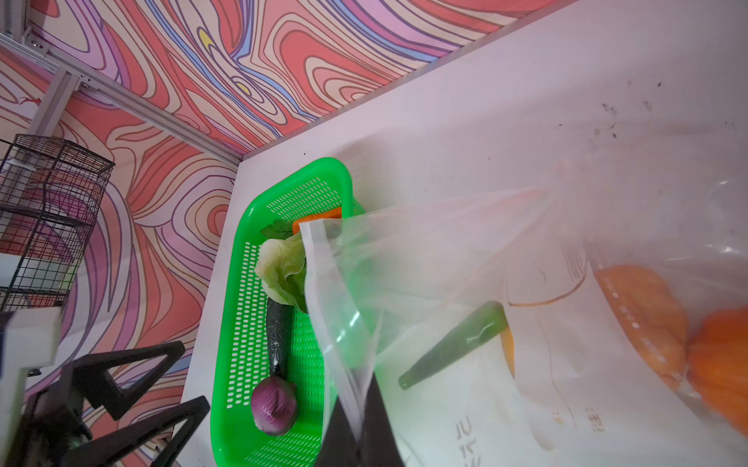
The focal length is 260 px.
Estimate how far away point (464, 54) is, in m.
0.42
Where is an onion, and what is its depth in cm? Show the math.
Location: (274, 396)
Edges: (251, 408), (297, 403)
Size in pixels = √((297 - 251)² + (408 - 403)²) = 46 px
True size ≈ 6.2 cm
Distance = focal length · true size / size in pixels = 260 · 6.2 / 46 = 35.0 cm
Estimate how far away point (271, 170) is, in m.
0.68
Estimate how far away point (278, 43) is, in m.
0.48
